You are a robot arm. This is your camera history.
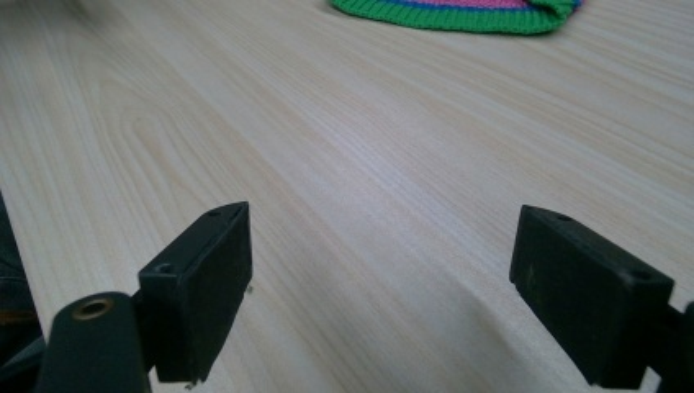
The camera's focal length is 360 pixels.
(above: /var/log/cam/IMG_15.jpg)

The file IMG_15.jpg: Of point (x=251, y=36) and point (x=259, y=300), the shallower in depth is point (x=259, y=300).
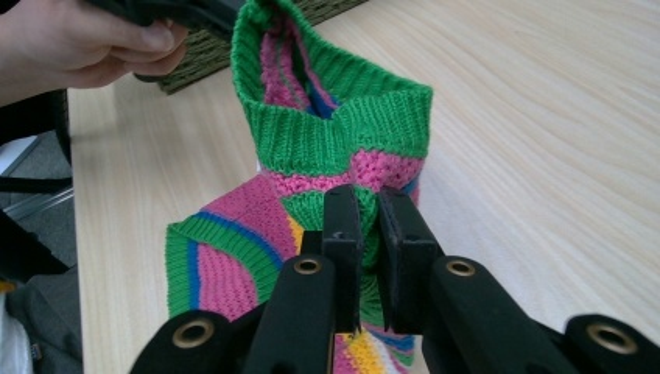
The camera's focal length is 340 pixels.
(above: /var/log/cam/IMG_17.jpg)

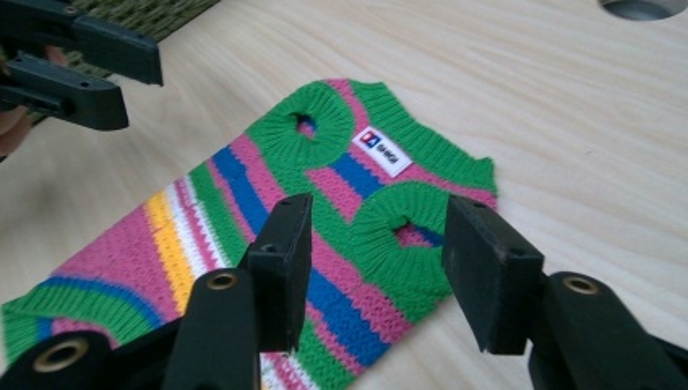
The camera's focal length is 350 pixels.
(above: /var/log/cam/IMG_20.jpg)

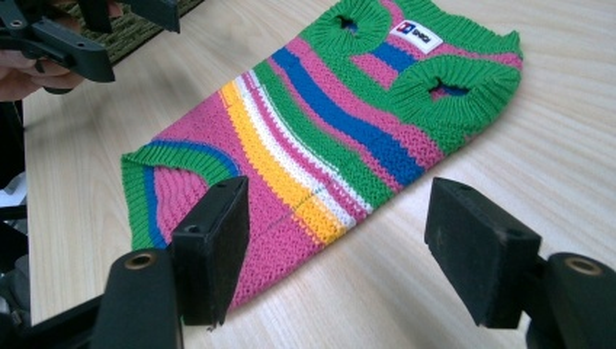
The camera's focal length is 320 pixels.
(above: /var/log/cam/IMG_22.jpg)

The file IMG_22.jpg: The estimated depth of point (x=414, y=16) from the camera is 8.7 inches.
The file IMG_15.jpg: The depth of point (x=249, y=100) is 7.5 inches.
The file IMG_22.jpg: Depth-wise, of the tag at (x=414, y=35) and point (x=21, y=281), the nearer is the tag at (x=414, y=35).
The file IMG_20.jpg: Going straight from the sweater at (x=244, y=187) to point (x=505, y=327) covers 6.7 inches.
